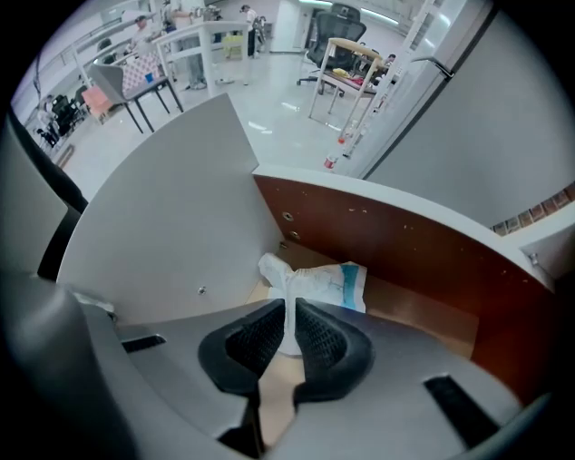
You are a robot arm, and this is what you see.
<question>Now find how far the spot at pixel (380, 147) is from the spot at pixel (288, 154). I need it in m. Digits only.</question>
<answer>0.759</answer>
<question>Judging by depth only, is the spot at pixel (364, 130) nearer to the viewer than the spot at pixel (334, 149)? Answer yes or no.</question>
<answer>yes</answer>
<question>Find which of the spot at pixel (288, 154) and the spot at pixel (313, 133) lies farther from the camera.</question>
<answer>spot at pixel (313, 133)</answer>
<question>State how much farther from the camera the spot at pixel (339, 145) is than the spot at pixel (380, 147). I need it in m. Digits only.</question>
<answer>0.787</answer>
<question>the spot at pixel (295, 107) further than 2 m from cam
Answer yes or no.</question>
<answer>no</answer>
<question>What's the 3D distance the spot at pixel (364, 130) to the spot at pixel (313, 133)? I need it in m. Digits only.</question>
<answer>0.521</answer>
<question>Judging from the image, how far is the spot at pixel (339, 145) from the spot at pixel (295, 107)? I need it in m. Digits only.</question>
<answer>0.740</answer>
